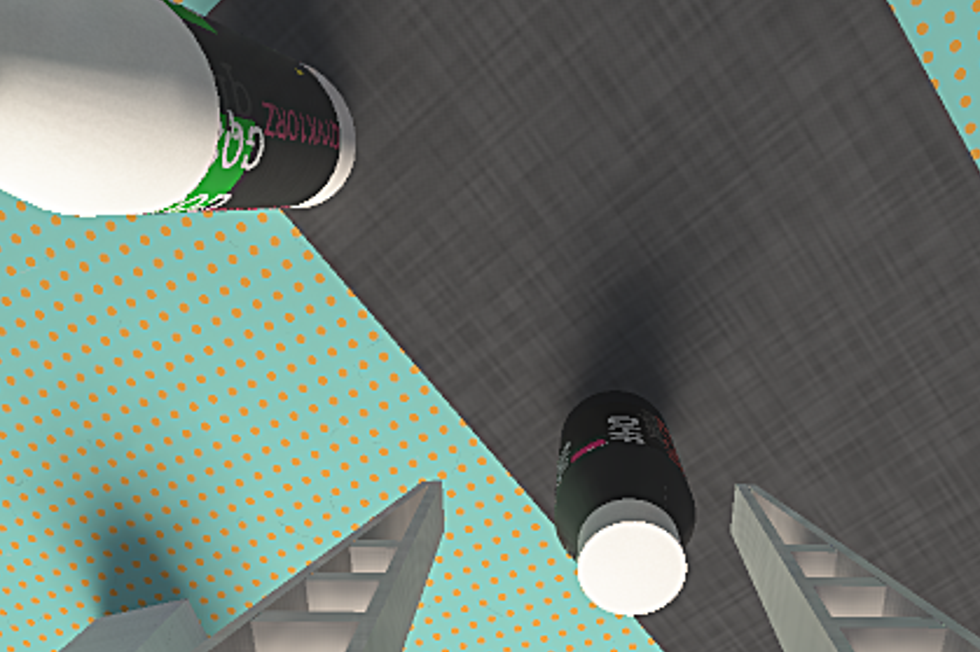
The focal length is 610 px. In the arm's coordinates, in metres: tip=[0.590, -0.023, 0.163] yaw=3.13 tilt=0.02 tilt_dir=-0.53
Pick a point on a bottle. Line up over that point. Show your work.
Bottle: at (623, 503)
Spot straight below the gripper: (584, 333)
Offset right in the picture ≈ 0.011 m
Offset up in the picture ≈ -0.032 m
Picture right, in the arm's axes = (cos(yaw), sin(yaw)) = (cos(3.13), sin(3.13)) = (-1.000, 0.012)
Picture up, in the arm's axes = (-sin(yaw), cos(yaw)) = (-0.012, -1.000)
Move = offset right × picture right + offset up × picture up = 0.011 × (-1.000, 0.012) + (-0.032) × (-0.012, -1.000) = (-0.011, 0.032) m
New position = tip + move = (0.590, -0.023) + (-0.011, 0.032) = (0.579, 0.009) m
Length of the move = √((-0.011)² + 0.032²) = 0.034 m
Lined up before moving (within 0.02 m)? 0.034 ≥ 0.02, so no
